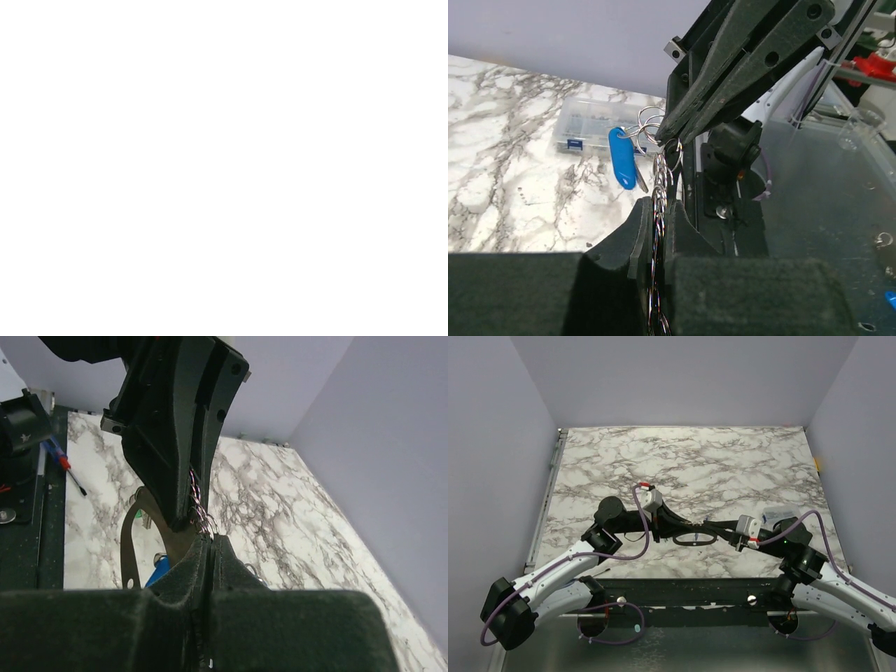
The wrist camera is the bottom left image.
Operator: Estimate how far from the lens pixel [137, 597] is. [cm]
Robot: 3.5
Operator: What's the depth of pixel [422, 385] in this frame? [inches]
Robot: 25.0
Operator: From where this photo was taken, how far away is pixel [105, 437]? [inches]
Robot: 24.1
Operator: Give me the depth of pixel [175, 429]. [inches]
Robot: 6.5
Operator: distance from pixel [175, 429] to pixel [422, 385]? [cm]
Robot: 71.9
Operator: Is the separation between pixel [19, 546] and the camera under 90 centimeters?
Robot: Yes
